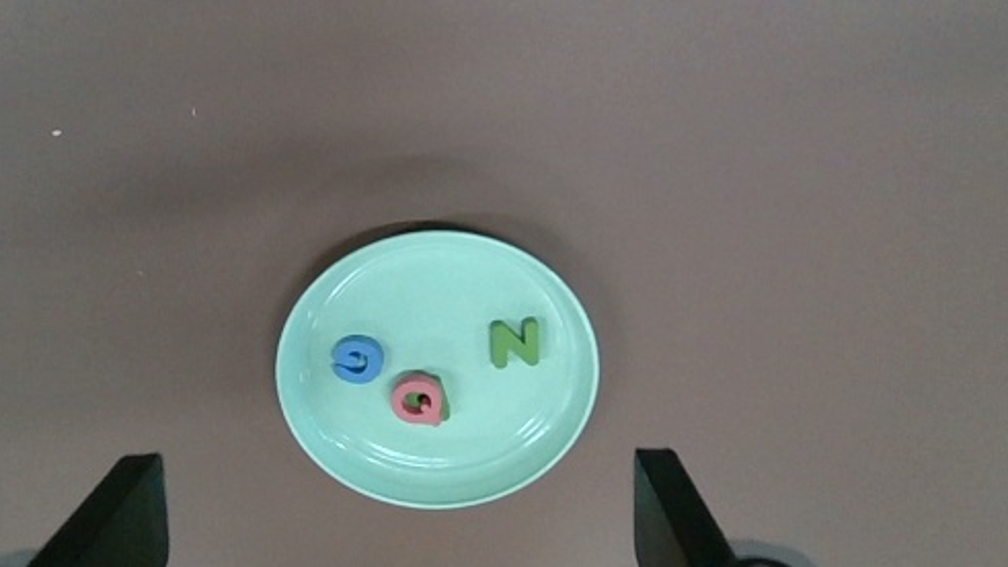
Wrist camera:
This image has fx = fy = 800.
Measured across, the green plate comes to twenty centimetres.
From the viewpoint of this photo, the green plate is fifty centimetres away.
